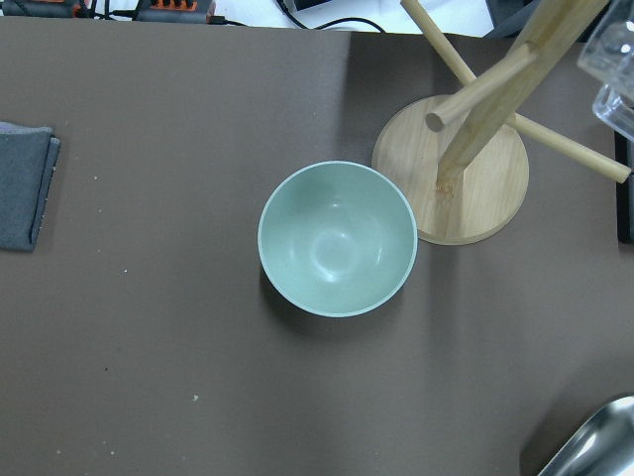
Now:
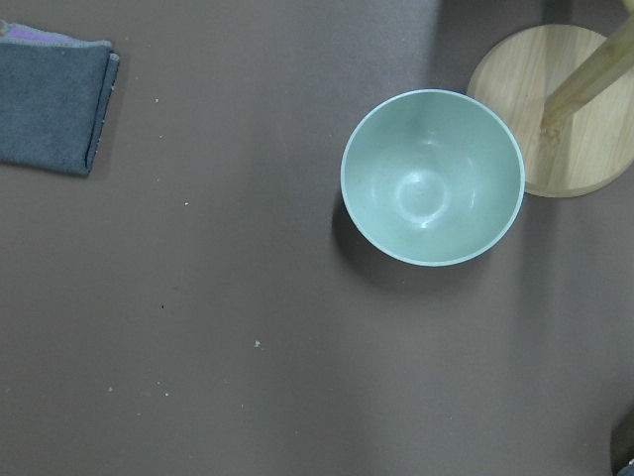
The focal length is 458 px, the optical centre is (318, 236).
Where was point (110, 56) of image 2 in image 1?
[51, 140]
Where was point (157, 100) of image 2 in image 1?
[95, 178]
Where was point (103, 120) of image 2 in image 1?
[46, 198]
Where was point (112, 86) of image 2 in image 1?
[53, 167]
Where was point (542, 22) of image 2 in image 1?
[433, 93]
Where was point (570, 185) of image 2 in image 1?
[465, 234]
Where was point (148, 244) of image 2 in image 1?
[90, 311]
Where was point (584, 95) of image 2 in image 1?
[462, 160]
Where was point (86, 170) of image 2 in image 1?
[31, 245]
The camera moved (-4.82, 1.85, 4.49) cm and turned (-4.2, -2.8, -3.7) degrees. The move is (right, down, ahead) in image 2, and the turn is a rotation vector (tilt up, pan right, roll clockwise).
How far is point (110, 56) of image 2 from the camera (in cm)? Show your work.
Same point in image 1: (51, 140)
Lens distortion: small
Corrected for the turn = (51, 140) rotated by (4.2, 2.8, 3.7) degrees = (83, 91)
Parallax in y = 91 - 56 = 35 px
Pixels from centre = 91 - 236 = -145 px
Depth = (focal length * move down - pixels from centre * move ahead) / parallax = (458 * 1.85 - (-145) * 4.49) / 35 = (847.3 - (-651.05)) / 35 = 1498.35 / 35 = 42.8 cm
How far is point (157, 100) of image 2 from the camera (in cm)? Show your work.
Same point in image 1: (95, 178)
Lens distortion: small
Corrected for the turn = (95, 178) rotated by (4.2, 2.8, 3.7) degrees = (125, 132)
Parallax in x = 125 - 157 = -32 px
Pixels from centre = 125 - 318 = -193 px
Depth = (focal length * move right - pixels from centre * move ahead) / parallax = (458 * (-4.82) - (-193) * 4.49) / (-32) = (-2207.56 - (-866.57)) / (-32) = -1340.99 / (-32) = 41.9 cm
